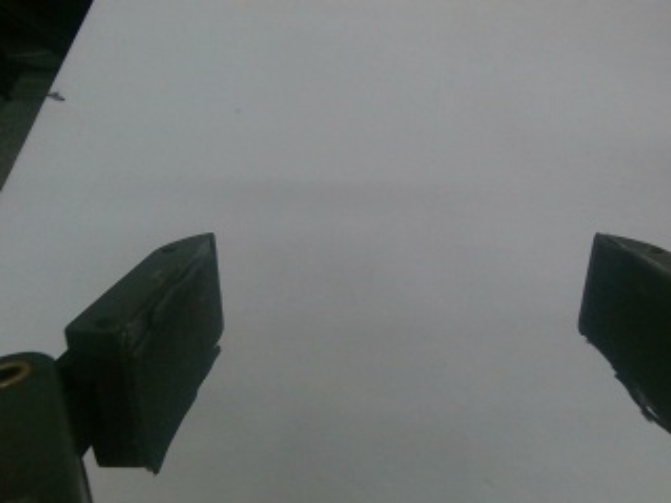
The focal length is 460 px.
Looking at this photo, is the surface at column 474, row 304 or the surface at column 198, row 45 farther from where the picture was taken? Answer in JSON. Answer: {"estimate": "surface at column 198, row 45"}
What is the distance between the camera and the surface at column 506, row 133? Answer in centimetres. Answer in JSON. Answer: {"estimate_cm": 20.4}
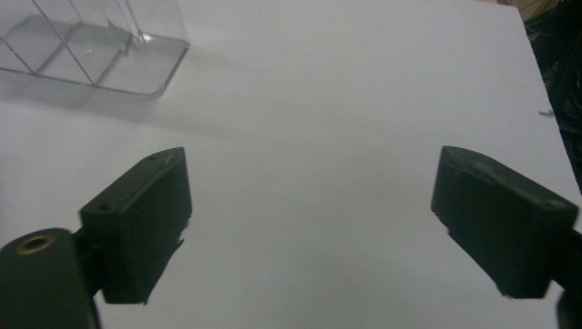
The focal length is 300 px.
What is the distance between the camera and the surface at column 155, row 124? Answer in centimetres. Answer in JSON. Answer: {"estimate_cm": 18.4}
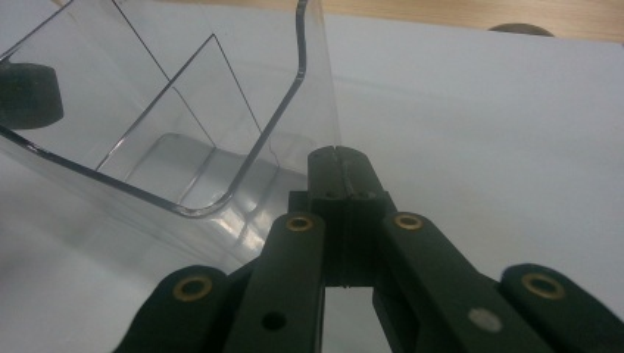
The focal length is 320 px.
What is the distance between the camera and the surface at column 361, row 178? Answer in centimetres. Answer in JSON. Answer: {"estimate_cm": 9.4}
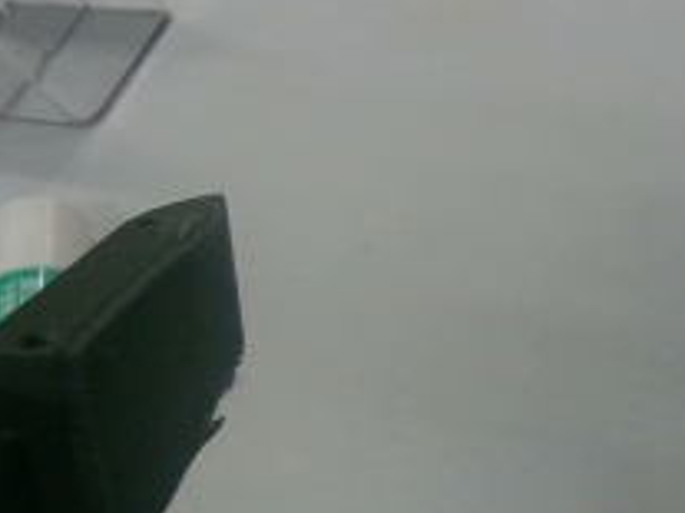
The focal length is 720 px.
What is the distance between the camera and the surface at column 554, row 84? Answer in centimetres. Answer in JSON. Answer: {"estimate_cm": 20.7}
